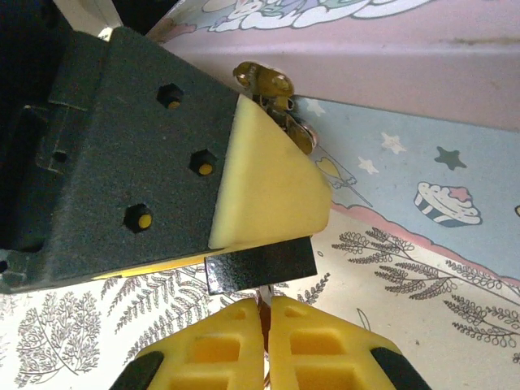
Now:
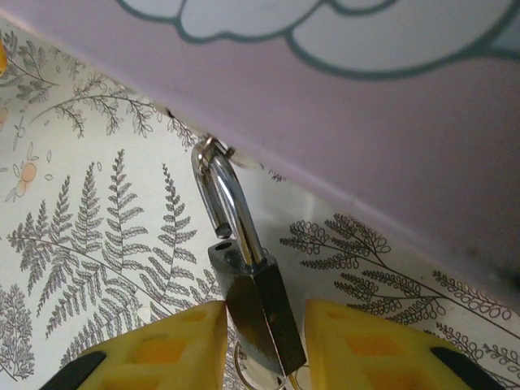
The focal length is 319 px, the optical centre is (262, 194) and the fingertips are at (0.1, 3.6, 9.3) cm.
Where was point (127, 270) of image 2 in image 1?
[200, 273]
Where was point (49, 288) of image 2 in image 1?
[122, 292]
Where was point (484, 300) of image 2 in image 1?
[482, 277]
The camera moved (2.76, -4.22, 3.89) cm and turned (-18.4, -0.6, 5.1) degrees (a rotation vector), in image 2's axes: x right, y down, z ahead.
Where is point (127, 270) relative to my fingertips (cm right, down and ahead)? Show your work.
Same point in image 1: (200, 273)
Lens distortion: small
Without the rotation = (200, 273) rotated by (18.4, 0.6, -5.1) degrees = (208, 174)
Disparity in y = 174 − 270 = -96 px
Pixels from centre = 174 − 194 = -20 px
Depth = (focal length × move down − pixels from centre × move ahead) / disparity = (319 × (-4.22) − (-20) × 3.89) / (-96) = (-1346.18 − (-77.8)) / (-96) = -1268.38 / (-96) = 13.2 cm
Right of the camera = (x − centre x) × depth / focal length = (127 − 262) × 13.2 / 319 = -5.6 cm
Down from the camera = (y − centre y) × depth / focal length = (270 − 194) × 13.2 / 319 = 3.1 cm
Offset = (right, down, depth) − fingertips = (-5.6, 3.1, 13.2) − (0.1, 3.6, 9.3) = (-5.7, -0.5, 3.9) cm
Would the fingertips close on that exact spot? no
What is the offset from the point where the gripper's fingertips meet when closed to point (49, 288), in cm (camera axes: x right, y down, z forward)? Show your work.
Same point in image 1: (122, 292)
Lens distortion: small
Without the rotation = (122, 292) rotated by (18.4, 0.6, -5.1) degrees = (137, 198)
Disparity in y = 198 − 288 = -90 px
Pixels from centre = 198 − 194 = 4 px
Depth = (focal length × move down − pixels from centre × move ahead) / disparity = (319 × (-4.22) − 4 × 3.89) / (-90) = (-1346.18 − 15.56) / (-90) = -1361.74 / (-90) = 15.1 cm
Right of the camera ≈ -10.2 cm
Down from the camera ≈ 4.6 cm
Offset = (right, down, depth) − fingertips = (-10.2, 4.6, 15.1) − (0.1, 3.6, 9.3) = (-10.3, 1.0, 5.8) cm
Would the fingertips close on that exact spot? no
